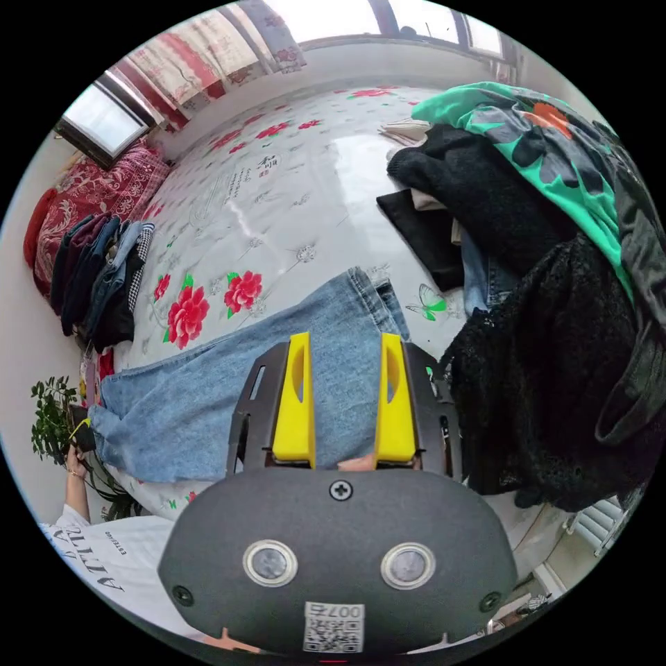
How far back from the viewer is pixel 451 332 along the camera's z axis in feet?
0.723

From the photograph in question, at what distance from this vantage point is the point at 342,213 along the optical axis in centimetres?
29.4

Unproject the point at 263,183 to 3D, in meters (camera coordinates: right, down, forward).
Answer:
(-0.178, -0.384, 0.371)

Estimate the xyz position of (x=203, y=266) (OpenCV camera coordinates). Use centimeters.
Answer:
(-28.6, -15.8, 35.0)

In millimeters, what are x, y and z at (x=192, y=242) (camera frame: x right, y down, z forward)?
(-370, -251, 388)

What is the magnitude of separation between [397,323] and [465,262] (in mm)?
130

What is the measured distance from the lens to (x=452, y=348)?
19.8 centimetres

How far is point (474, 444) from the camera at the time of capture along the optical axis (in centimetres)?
16.9

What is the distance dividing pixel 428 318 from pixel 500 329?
0.093 meters

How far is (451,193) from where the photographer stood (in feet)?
0.630

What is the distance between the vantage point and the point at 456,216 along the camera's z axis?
0.202 metres

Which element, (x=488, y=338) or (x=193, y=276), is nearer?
(x=488, y=338)

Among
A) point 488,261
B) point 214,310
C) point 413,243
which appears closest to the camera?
point 488,261

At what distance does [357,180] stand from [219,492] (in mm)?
448

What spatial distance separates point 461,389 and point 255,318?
297mm

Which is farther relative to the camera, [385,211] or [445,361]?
[385,211]

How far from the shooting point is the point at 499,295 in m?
0.189

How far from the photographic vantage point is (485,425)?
15.9cm

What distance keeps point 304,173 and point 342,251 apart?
26.6 centimetres

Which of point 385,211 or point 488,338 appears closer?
point 488,338

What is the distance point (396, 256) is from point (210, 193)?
2.002 feet

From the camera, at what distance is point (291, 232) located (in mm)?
309

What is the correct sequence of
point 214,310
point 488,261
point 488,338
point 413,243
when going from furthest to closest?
point 214,310 > point 413,243 > point 488,261 > point 488,338
